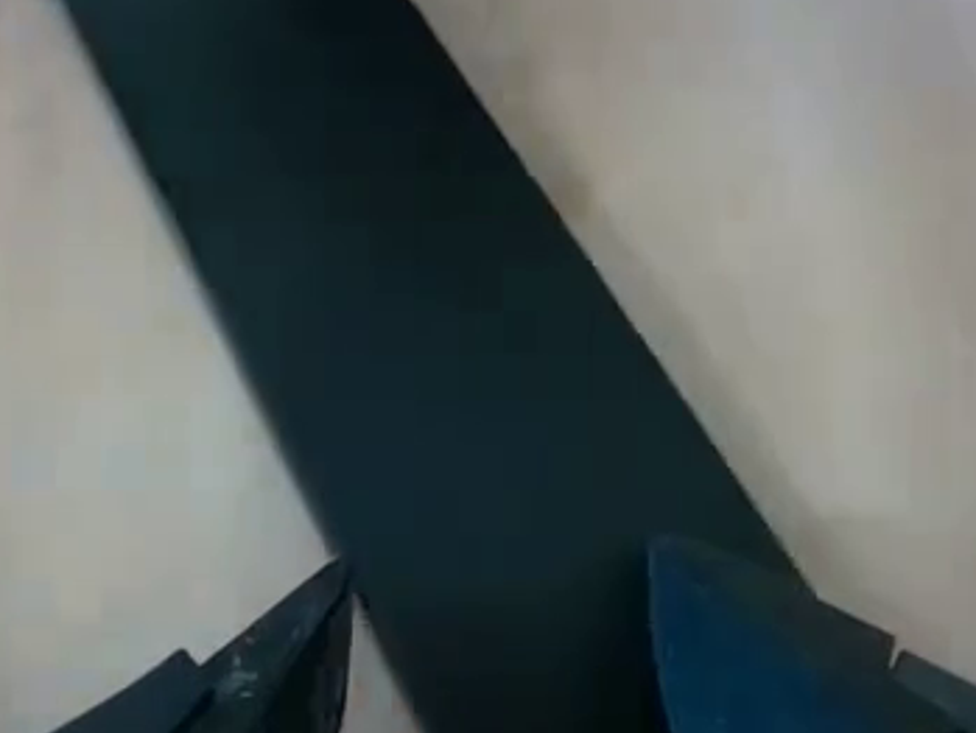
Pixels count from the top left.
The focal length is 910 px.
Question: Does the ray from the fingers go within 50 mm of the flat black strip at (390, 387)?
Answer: Yep

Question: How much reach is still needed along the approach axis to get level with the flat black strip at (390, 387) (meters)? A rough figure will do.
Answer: 0.02 m from the fingertips.

